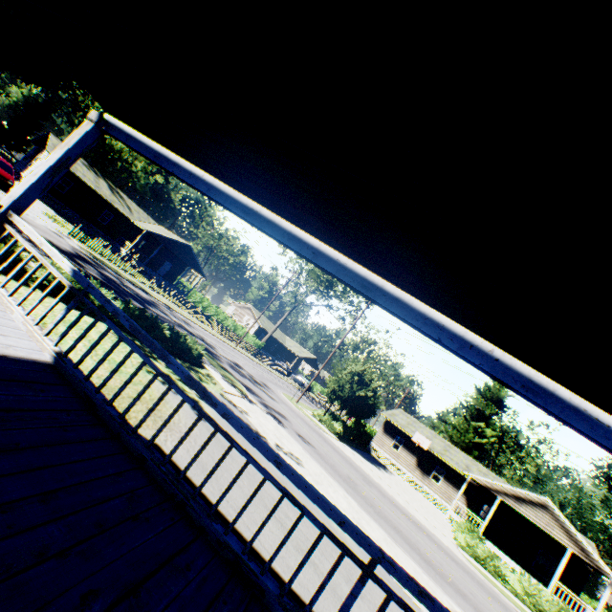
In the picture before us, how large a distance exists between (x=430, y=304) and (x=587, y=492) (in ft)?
312

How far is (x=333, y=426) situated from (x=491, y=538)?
19051 millimetres

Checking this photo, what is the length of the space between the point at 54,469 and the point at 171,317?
21.1 m

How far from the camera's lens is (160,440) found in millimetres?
6312

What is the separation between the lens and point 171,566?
2617 mm

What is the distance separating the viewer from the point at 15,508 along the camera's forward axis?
7.10 feet

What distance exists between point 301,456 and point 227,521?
7649 mm

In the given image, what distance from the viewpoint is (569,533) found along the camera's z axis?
23562 millimetres

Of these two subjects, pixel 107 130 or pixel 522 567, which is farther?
pixel 522 567

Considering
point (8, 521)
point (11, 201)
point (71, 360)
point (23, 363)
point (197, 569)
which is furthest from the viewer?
point (11, 201)

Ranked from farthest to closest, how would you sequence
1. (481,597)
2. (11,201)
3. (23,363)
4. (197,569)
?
(481,597)
(11,201)
(23,363)
(197,569)

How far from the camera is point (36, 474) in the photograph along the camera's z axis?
2.51 m

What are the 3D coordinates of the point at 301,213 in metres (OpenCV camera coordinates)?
(-0.05, -1.15, 3.83)

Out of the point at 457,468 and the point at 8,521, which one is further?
the point at 457,468

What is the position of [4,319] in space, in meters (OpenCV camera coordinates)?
(-4.22, 0.19, 4.29)

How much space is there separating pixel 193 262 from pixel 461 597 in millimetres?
41356

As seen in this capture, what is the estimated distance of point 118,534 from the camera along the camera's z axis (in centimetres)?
254

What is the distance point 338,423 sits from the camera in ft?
88.2

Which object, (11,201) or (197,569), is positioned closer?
(197,569)

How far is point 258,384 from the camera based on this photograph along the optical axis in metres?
22.6

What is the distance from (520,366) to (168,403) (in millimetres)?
8092

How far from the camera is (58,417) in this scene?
3.29 m

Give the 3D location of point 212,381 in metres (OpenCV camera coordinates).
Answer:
(-4.23, 3.41, 13.89)
